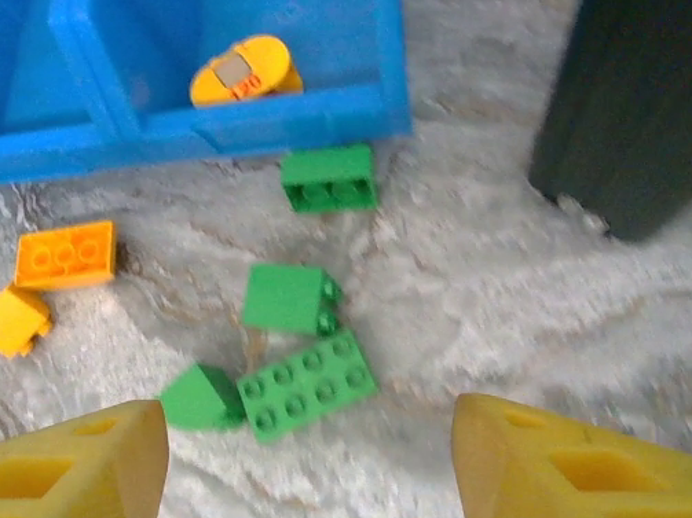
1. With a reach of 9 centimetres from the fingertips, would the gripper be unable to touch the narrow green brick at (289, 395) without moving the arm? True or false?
true
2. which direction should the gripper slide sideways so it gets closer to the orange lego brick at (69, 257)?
left
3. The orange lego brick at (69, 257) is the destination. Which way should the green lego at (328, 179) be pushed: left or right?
left
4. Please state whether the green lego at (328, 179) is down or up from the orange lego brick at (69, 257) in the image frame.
up
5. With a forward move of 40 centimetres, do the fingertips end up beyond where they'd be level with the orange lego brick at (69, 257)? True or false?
true
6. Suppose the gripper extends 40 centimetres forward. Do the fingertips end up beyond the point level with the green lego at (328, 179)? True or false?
true
